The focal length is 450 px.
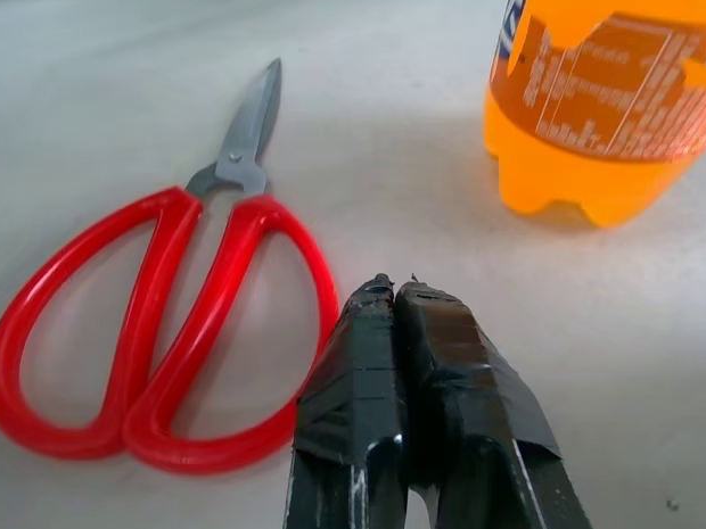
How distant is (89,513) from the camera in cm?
9.9

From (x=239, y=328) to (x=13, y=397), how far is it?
0.059 meters

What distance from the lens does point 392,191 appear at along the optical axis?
0.153 metres

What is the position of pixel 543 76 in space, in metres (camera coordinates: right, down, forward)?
(0.047, -0.046, 0.109)

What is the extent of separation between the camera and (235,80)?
19.2 cm

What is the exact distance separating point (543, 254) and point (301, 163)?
8.8 cm

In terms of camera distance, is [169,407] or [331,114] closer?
[169,407]

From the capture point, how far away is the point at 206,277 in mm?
136

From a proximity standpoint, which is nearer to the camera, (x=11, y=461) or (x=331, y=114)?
(x=11, y=461)

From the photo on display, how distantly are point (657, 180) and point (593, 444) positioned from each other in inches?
2.70

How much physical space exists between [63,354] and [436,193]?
124 millimetres

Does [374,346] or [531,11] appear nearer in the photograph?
[374,346]

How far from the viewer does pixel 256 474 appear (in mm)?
102

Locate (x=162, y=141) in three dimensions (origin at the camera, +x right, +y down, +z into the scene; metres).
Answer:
(-0.075, -0.049, 0.173)

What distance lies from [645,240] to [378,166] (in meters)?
0.089

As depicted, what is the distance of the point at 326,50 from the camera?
0.201m

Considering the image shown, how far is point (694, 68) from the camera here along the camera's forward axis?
0.290 feet

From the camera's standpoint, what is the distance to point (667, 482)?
99mm

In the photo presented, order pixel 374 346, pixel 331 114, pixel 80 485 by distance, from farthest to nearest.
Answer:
pixel 331 114, pixel 80 485, pixel 374 346

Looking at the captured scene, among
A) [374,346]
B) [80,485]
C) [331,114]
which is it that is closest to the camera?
[374,346]

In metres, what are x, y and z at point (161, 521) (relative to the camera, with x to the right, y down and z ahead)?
(-0.043, 0.057, 0.098)

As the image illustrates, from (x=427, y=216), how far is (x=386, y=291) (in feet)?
0.202

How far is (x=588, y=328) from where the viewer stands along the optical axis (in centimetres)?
12.2
